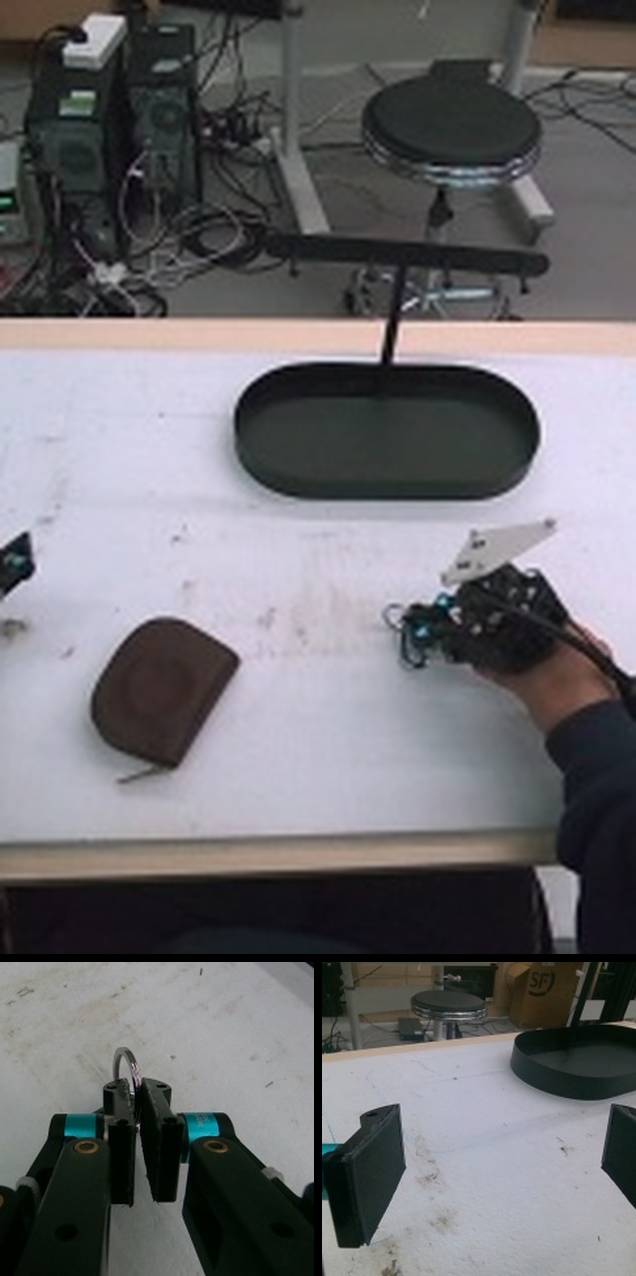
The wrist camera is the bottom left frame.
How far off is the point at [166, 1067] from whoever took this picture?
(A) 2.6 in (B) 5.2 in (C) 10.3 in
B
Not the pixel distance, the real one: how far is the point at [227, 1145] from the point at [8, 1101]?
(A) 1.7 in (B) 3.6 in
B
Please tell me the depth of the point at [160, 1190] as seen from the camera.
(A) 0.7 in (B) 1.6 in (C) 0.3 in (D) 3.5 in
D
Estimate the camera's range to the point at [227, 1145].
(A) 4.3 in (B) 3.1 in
B
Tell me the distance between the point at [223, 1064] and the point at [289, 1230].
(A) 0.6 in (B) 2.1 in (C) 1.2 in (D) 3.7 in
D
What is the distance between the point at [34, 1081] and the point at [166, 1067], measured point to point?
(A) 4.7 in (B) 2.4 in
B
